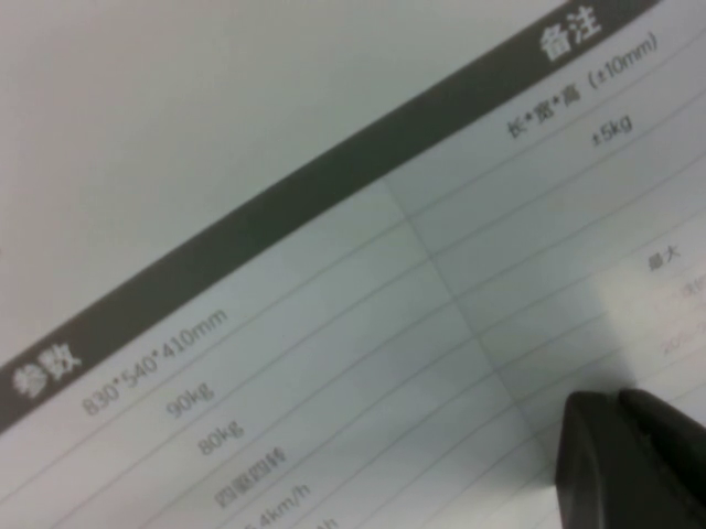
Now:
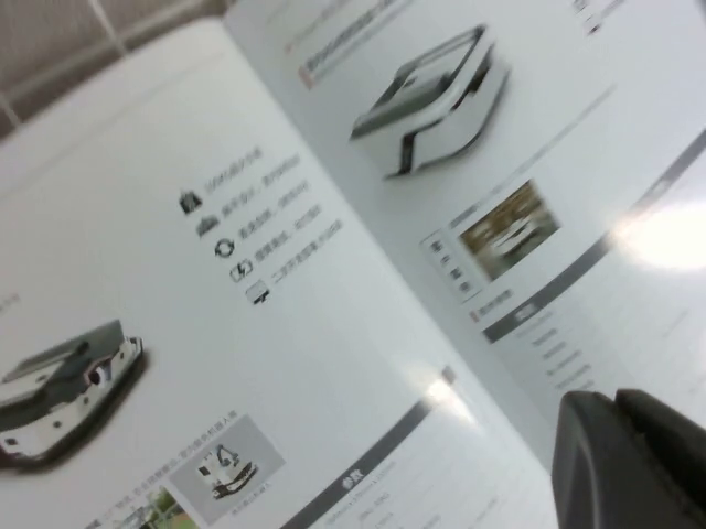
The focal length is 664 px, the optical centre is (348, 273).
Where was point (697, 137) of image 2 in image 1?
out of view
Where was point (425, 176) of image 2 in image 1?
out of view
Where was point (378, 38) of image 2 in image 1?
out of view
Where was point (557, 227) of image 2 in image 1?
out of view
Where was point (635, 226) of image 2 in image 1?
out of view
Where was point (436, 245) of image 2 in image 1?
out of view
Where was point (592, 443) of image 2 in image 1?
on the gripper
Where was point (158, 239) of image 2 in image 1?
out of view
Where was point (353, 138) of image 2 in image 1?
out of view
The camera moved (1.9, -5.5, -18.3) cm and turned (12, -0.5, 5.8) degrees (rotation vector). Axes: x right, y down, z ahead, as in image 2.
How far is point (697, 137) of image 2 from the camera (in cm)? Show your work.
In image 1: out of view, so can't triangulate
Depth ≈ 34.4 cm
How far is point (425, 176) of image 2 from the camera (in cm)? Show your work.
In image 1: out of view, so can't triangulate
Depth ≈ 30.2 cm
